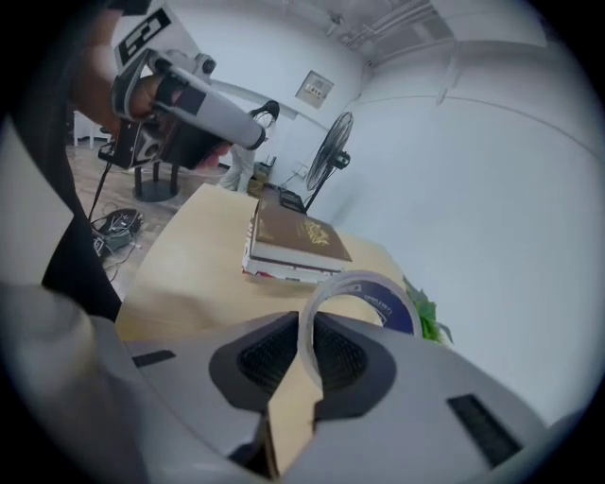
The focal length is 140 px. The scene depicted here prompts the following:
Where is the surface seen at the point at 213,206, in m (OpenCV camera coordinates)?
(-0.244, -0.089, 0.338)

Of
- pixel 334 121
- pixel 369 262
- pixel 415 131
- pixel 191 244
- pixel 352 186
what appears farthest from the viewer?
pixel 334 121

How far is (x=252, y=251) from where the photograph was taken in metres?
0.233

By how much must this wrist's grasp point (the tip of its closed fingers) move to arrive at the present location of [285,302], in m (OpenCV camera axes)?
(-0.028, 0.061, 0.144)

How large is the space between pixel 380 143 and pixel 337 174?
2.241 ft

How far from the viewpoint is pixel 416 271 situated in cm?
70.2

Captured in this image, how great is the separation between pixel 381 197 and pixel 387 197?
5.6 centimetres

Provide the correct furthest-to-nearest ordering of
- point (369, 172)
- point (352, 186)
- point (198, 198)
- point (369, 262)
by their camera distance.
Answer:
point (352, 186) > point (369, 172) > point (369, 262) > point (198, 198)

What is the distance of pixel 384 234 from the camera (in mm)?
970

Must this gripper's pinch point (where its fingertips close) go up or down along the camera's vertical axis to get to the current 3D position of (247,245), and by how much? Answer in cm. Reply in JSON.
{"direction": "up", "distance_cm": 4.3}

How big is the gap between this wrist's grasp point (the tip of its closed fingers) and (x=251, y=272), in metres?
0.175

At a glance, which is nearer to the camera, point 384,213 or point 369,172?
point 384,213

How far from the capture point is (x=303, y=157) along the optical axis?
233.3 cm

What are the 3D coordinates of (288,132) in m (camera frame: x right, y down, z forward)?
(-0.266, -1.777, 2.038)

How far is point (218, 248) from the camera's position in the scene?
0.851 ft

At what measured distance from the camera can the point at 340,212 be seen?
4.944 feet

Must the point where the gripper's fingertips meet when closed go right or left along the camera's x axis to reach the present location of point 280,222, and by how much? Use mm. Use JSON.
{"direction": "left", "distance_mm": 43}

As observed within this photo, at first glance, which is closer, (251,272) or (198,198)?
(251,272)

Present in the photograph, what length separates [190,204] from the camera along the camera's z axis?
297 millimetres

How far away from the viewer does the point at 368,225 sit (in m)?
1.133

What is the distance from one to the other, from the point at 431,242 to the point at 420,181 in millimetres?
430

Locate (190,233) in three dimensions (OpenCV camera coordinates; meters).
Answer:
(-0.229, -0.012, 0.243)

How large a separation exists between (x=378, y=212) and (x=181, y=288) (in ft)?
3.991

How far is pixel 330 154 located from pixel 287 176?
1.628 m

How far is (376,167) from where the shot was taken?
1.161m

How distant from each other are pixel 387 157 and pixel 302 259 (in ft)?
4.372
